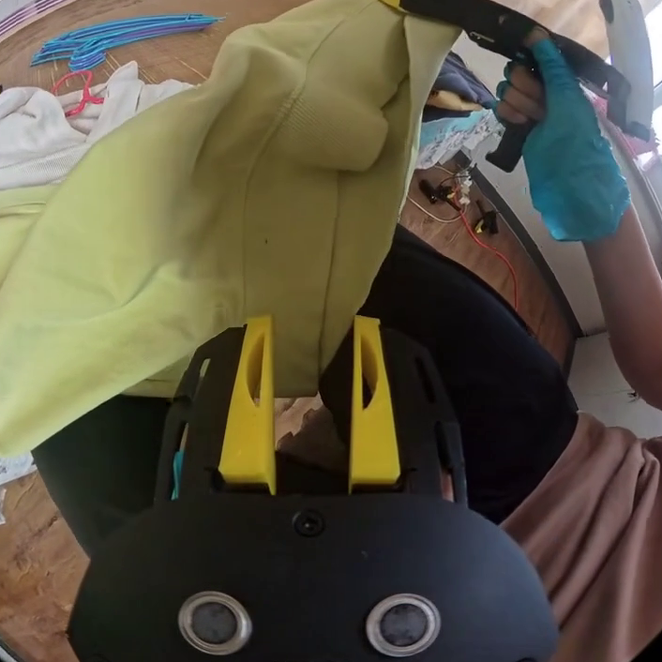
Q: Compare pixel column 226, row 410 with pixel column 456, row 162: which one is closer to the camera?
A: pixel column 226, row 410
Q: Between pixel column 433, row 259 and pixel column 258, row 485, which is further from where the shot was taken?
A: pixel column 433, row 259
Q: Tell me the distance from the viewpoint to pixel column 444, row 204. Give it in centimeters.
A: 115.7 cm
Q: Between pixel column 394, row 383 and pixel column 384, row 523, which is nearer the lens?
A: pixel column 384, row 523
Q: Distance, pixel column 394, row 383 to pixel column 444, row 204? Give it in centimeters.
A: 136.2 cm
Q: Distance of pixel column 384, row 523 relative to pixel column 433, row 259? Give it in centimeters.
A: 19.8 cm
